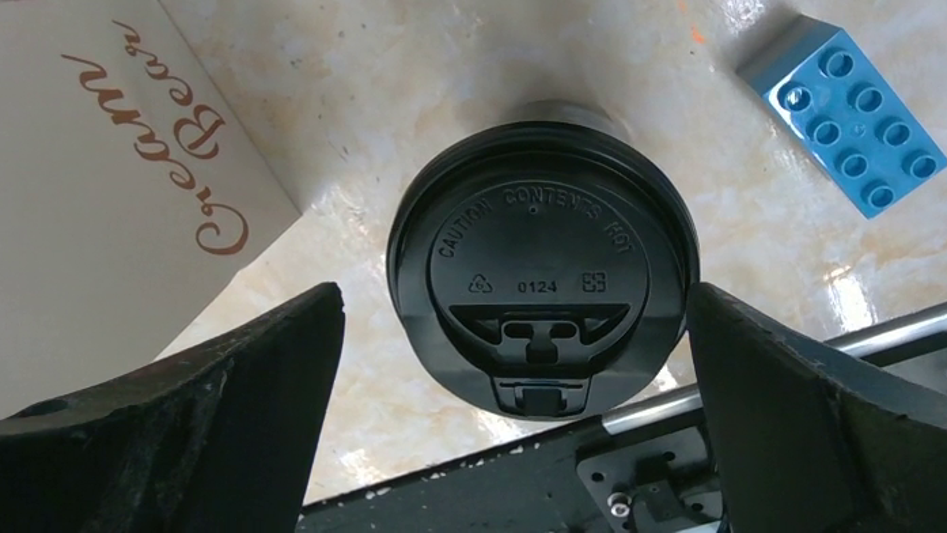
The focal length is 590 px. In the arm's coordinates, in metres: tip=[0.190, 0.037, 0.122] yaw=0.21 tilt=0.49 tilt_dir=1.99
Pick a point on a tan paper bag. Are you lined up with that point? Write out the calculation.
Tan paper bag: pixel (124, 203)
Going straight down, the gripper lands at: (519, 273)
Error right in the picture ~ -0.131 m
Error up in the picture ~ 0.004 m
Picture right, in the arm's axes = (cos(yaw), sin(yaw)) = (cos(0.21), sin(0.21)) = (0.978, 0.208)
Picture up, in the arm's axes = (-sin(yaw), cos(yaw)) = (-0.208, 0.978)
Move = error right * picture right + error up * picture up = -0.131 * (0.978, 0.208) + 0.004 * (-0.208, 0.978) = (-0.129, -0.023) m
Target = tip + move = (0.190, 0.037) + (-0.129, -0.023) = (0.061, 0.014) m
Distance to move = sqrt((-0.129)**2 + (-0.023)**2) = 0.131 m
Lined up (within 0.02 m)? 0.131 >= 0.02, so no
